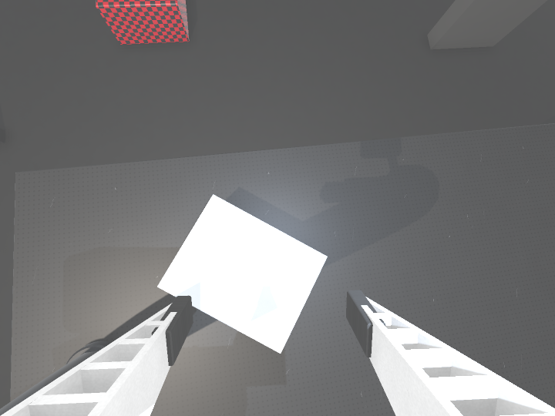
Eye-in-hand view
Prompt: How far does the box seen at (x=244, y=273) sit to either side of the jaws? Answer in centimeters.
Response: 3.7 centimeters to the left, approximately.

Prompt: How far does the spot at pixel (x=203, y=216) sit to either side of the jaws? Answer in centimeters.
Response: 10.1 centimeters to the left, approximately.

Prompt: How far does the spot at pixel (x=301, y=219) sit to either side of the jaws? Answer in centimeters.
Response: 6.7 centimeters to the right, approximately.

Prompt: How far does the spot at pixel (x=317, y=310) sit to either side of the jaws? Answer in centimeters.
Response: 9.2 centimeters to the right, approximately.

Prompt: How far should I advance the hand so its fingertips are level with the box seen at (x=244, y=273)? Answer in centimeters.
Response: 25.6 centimeters forward.

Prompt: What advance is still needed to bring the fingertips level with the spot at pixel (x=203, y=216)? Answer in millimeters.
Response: 281 millimeters forward.

